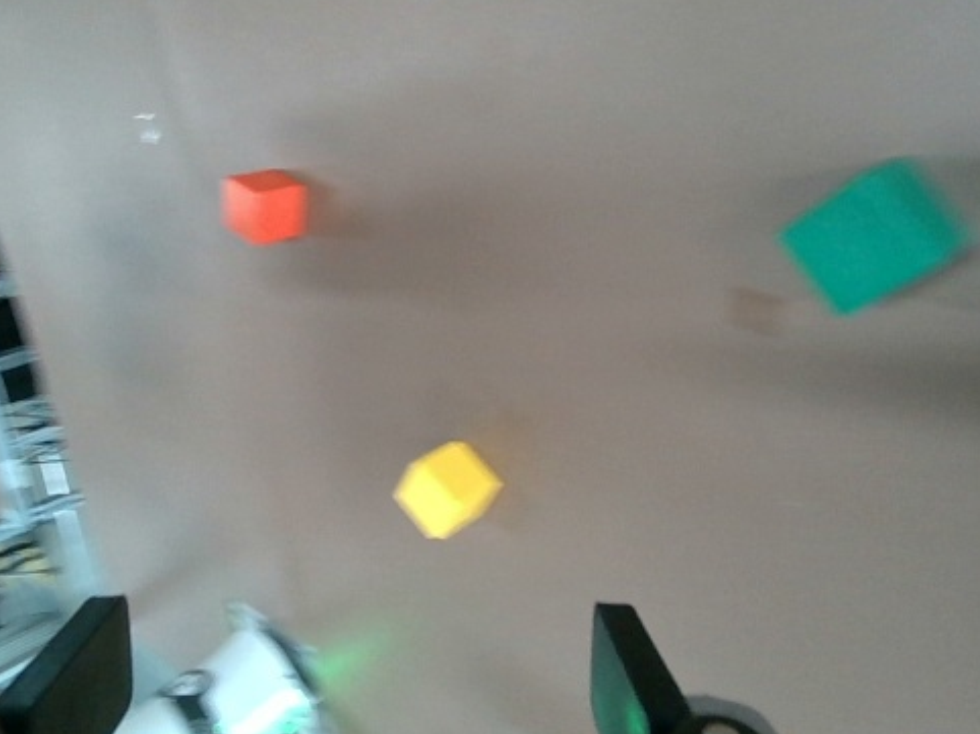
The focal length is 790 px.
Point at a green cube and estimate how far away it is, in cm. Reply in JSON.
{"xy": [873, 238], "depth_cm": 33.4}
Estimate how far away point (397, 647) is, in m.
0.829
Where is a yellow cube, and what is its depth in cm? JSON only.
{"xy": [450, 488], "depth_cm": 62.2}
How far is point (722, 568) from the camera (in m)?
0.500
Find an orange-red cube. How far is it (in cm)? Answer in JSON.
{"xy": [267, 206], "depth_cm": 69.6}
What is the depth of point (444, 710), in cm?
79.7
